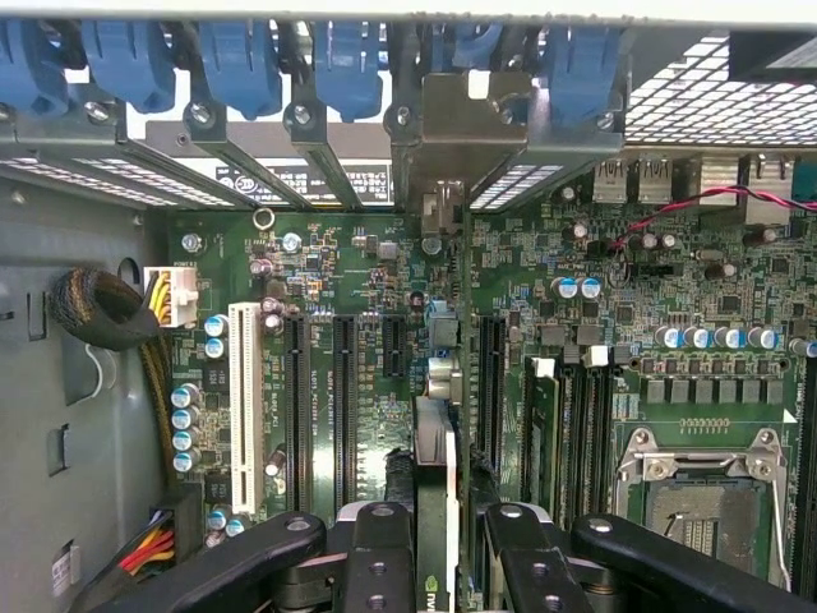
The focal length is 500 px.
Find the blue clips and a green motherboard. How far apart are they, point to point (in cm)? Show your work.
Blue clips: at (346, 65), depth ≈ 8.7 cm
Green motherboard: at (321, 273), depth ≈ 21.1 cm
Difference across the image ≈ 3.7 cm
Depth difference = 21.1 - 8.7 = 12.4 cm
Straight-line distance = √(difference across the image² + depth difference²) = √(3.7² + 12.4²) = 12.9 cm
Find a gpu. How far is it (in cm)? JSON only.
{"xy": [434, 499], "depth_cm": 12.8}
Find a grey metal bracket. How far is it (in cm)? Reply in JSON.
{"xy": [441, 142], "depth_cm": 10.3}
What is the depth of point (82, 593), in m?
0.16
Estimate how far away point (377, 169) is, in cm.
14.0
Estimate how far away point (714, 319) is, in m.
0.21
